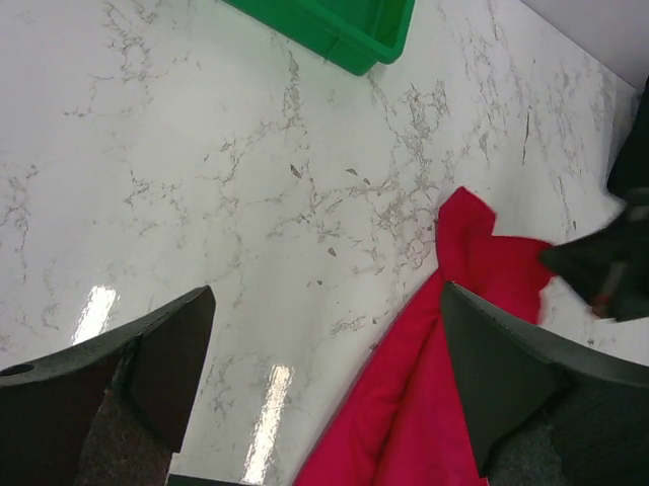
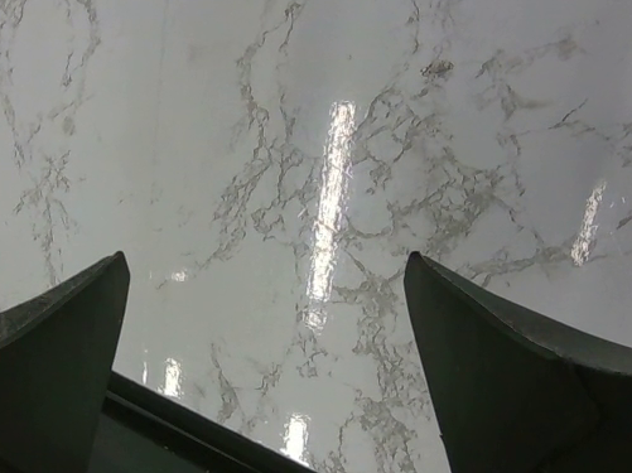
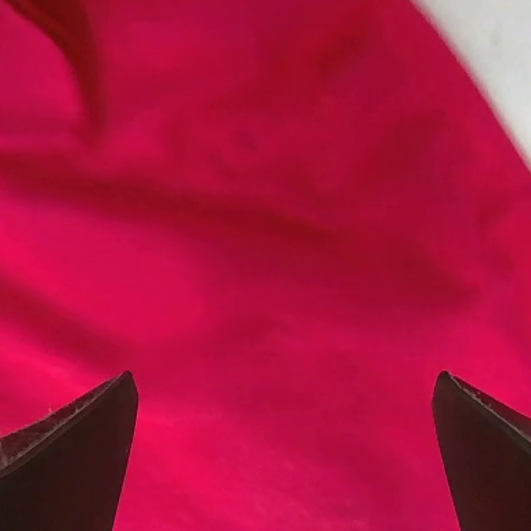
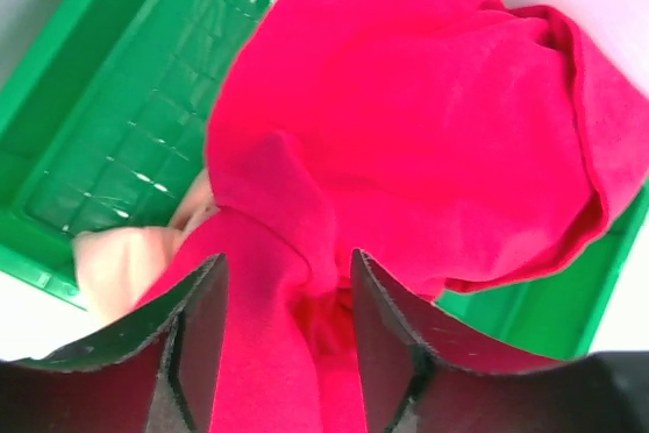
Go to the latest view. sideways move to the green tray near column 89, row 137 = left 4.7 inches
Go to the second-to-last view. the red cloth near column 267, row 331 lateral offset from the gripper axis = left 0.3 inches
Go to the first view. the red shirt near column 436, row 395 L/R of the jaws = right
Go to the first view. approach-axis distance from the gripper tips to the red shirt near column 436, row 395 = 2.1 inches
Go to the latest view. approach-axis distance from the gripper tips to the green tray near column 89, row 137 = 5.0 inches
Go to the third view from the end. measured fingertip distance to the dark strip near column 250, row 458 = 8.3 inches
